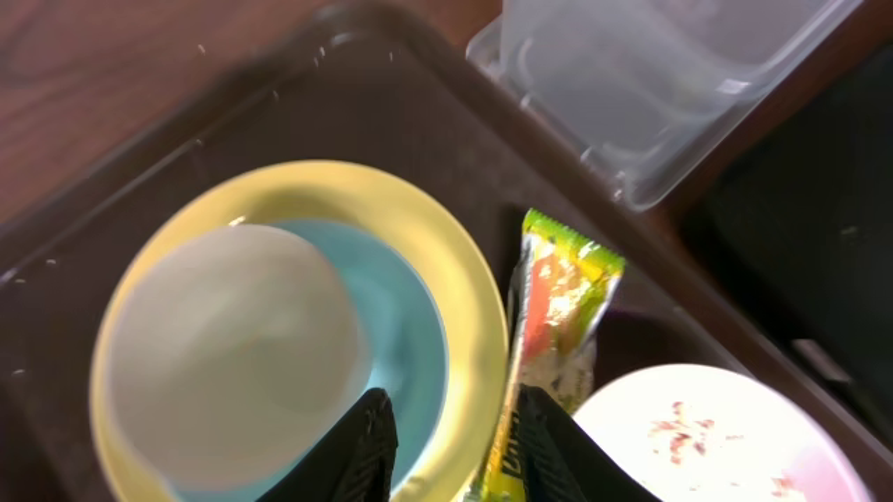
Q1. The white bowl at [712, 439] closer than 0.1 meters to the fingertips?
A1. No

Q2. whats the distance gripper tips -> the snack wrapper at [560, 301]
A2. Roughly 0.135 meters

Q3. Which direction and how far sideways to align the fingertips with the brown serving tray at [265, 113]?
A3. 0.105 meters left

Q4. How far to the side of the end effector does the light blue bowl at [405, 328] lie?
A4. 0.019 meters left

Q5. Determine the axial distance between the fingertips and the brown serving tray at [265, 113].
A5. Roughly 0.196 meters

Q6. How far ahead along the tool axis is the light blue bowl at [405, 328] from the TCP?
A6. Roughly 0.093 meters

Q7. Distance of the yellow plate at [447, 251] from the lens?
A7. Roughly 0.222 meters

Q8. up/down in my cam frame to face the brown serving tray at [265, 113]
A8. Up

